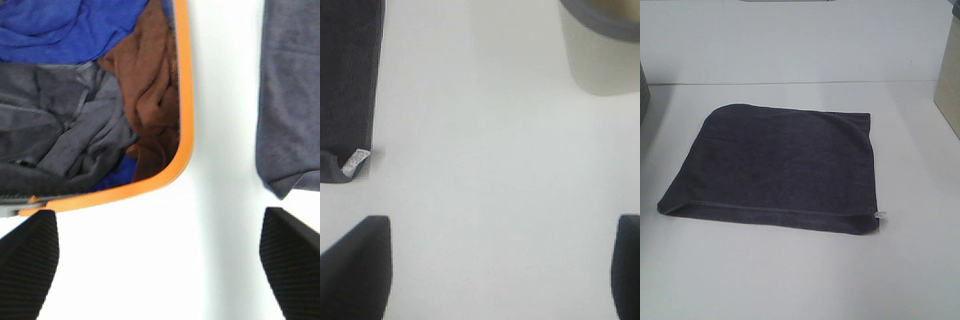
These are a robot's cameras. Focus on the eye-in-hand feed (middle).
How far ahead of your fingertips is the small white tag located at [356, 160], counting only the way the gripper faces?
Looks like 29.9 cm.
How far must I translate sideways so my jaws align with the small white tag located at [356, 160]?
13.0 cm left or so.
